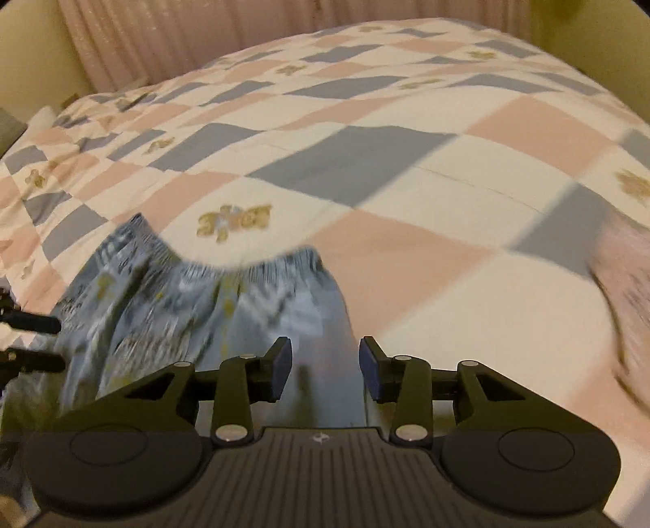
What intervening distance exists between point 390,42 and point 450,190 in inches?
25.67

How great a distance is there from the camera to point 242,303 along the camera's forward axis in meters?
0.192

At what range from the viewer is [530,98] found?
26.9cm

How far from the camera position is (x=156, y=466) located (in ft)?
0.132

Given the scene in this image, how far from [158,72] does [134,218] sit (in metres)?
1.642

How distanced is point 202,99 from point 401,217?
25.11 inches

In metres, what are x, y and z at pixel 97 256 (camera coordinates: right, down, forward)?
(-0.279, -0.023, 0.303)

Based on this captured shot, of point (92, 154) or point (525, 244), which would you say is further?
point (92, 154)

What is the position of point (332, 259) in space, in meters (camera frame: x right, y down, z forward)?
(0.008, -0.013, 0.247)

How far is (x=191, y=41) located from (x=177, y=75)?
23.3cm

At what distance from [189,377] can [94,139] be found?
0.988m

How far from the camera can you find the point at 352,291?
22.5cm

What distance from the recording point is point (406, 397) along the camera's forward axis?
7.0 centimetres

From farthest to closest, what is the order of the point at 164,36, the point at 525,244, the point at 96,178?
the point at 164,36 → the point at 96,178 → the point at 525,244

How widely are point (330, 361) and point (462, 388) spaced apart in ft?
0.310

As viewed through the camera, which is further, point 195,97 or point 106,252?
point 195,97

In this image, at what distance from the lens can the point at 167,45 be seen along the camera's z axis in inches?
45.96

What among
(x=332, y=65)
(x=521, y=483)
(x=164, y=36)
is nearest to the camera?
(x=521, y=483)

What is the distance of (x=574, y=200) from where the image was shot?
0.707ft

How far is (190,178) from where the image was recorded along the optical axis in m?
0.374

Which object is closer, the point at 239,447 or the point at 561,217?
the point at 239,447

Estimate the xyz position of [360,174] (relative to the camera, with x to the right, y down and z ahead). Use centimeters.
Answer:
(3.9, -9.9, 29.0)

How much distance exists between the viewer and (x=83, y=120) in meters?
0.702
